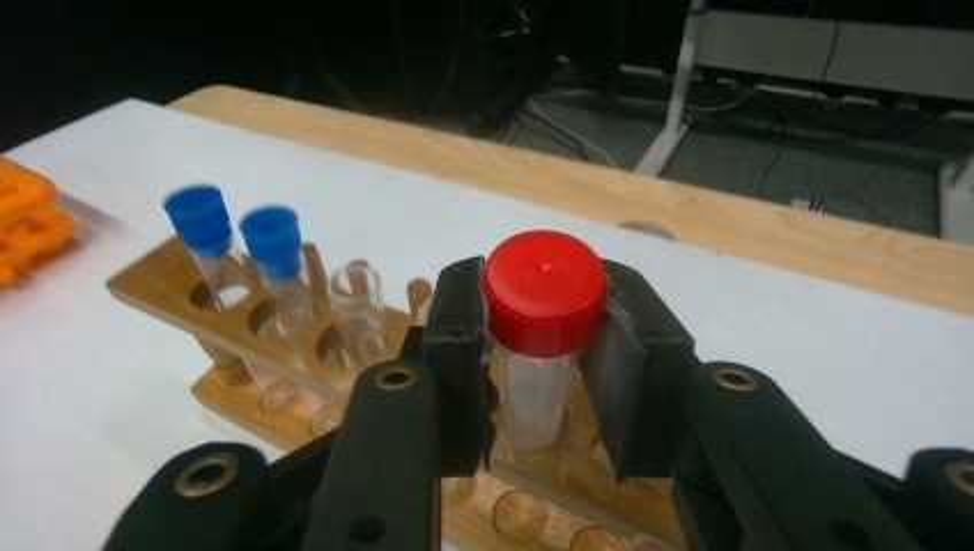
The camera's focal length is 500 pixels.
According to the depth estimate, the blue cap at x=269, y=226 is 14.5 centimeters from the camera.
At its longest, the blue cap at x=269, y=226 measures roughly 2.2 centimeters.
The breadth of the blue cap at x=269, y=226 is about 1.4 centimeters.
